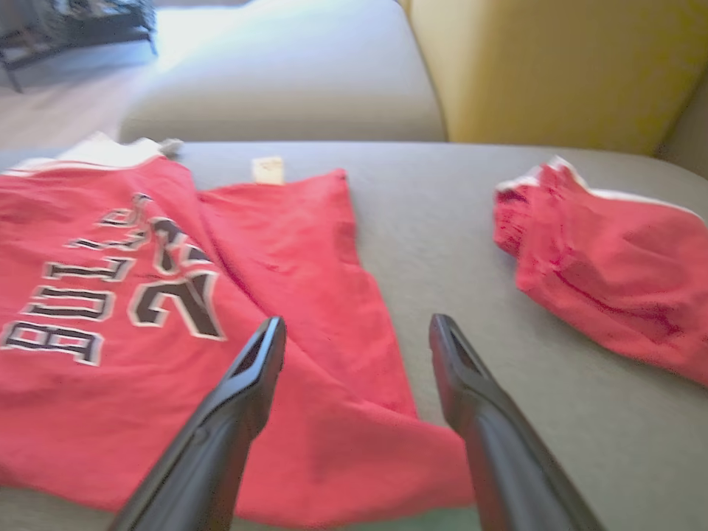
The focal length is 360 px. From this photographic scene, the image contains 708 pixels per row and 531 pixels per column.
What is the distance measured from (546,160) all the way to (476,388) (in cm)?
42.2

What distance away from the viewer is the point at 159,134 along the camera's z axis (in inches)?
23.65

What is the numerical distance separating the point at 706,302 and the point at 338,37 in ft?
2.923

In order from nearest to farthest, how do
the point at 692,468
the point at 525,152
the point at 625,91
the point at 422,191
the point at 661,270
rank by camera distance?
the point at 692,468 < the point at 661,270 < the point at 422,191 < the point at 525,152 < the point at 625,91

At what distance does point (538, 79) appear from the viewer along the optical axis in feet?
1.667

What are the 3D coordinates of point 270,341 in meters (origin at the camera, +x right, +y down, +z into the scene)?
(-0.022, 0.020, 0.094)

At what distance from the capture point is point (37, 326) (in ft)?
0.712

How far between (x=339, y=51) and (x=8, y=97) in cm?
185.0

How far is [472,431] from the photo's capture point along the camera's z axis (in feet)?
0.244

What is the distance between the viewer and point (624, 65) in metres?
0.486

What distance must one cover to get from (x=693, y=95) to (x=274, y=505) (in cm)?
71.2

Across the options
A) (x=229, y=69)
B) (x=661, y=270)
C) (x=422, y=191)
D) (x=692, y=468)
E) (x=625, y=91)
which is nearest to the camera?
(x=692, y=468)

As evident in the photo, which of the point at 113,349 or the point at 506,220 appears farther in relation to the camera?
the point at 506,220

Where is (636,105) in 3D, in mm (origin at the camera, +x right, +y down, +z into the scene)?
(396, -224, 518)

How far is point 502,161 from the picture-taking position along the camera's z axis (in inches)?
15.97

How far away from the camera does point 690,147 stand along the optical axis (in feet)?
1.702

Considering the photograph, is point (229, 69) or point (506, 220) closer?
point (506, 220)

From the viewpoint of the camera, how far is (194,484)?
5.7cm

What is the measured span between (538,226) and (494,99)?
36.9 centimetres

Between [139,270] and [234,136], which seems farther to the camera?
[234,136]

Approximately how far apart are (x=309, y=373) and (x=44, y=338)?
0.171m

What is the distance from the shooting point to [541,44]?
1.585 feet

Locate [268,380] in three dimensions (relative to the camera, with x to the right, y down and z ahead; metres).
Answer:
(-0.021, 0.028, 0.087)
